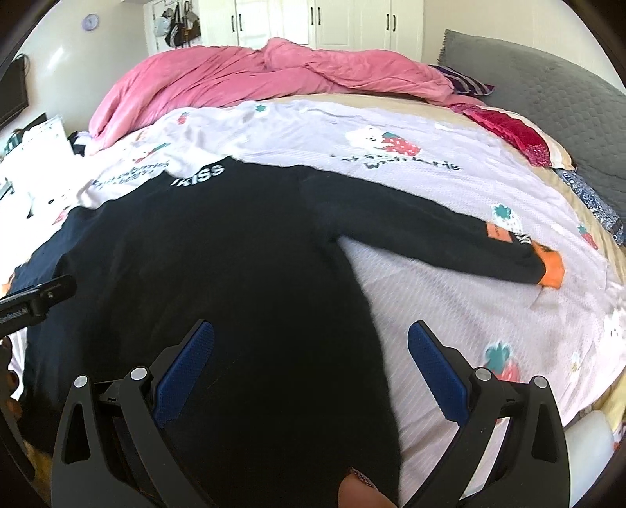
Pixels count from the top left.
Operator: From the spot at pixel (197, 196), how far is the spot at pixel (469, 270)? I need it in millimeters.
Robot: 354 millimetres
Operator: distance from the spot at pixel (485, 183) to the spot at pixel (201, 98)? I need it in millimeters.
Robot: 1037 millimetres
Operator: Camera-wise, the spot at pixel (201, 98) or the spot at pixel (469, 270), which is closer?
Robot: the spot at pixel (469, 270)
